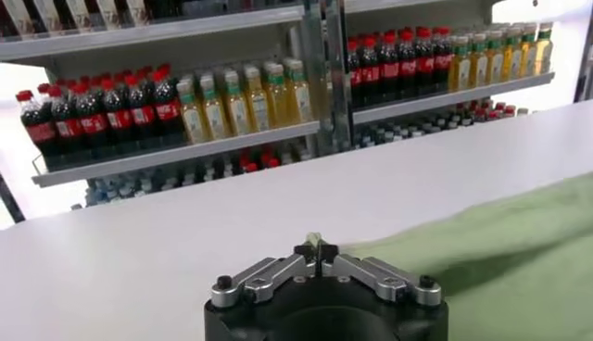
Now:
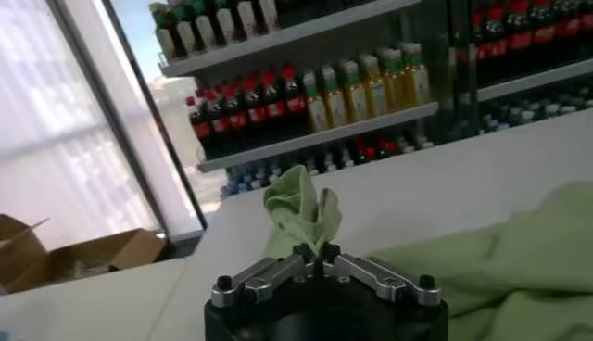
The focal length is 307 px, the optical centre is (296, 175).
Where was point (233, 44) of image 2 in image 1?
[87, 33]
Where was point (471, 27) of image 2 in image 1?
[345, 52]
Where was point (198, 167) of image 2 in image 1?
[35, 179]
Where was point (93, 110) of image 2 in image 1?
out of view
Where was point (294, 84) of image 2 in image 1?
[164, 89]
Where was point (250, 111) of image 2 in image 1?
[109, 115]
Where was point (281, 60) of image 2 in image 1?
[159, 62]
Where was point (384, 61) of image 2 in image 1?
[266, 74]
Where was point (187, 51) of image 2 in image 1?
[18, 31]
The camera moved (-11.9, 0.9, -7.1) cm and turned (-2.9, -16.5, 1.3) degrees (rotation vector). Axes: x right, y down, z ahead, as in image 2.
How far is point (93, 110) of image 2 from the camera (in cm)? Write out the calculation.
Same point in image 1: out of view, so can't triangulate
Depth ≈ 177.8 cm
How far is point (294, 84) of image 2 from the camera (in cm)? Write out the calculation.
Same point in image 1: (164, 89)
Lens distortion: small
Corrected for the turn = (164, 89) rotated by (2.9, 16.5, -1.3) degrees = (257, 81)
Parallax in x = 257 − 294 = -37 px
Pixels from centre = 257 − 296 = -39 px
Depth = (focal length × move right − pixels from centre × move ahead) ÷ parallax = (307 × (-11.9) − (-39) × (-7.1)) ÷ (-37) = (-3653.3 − 276.9) ÷ (-37) = -3930.2 ÷ (-37) = 106.2 cm
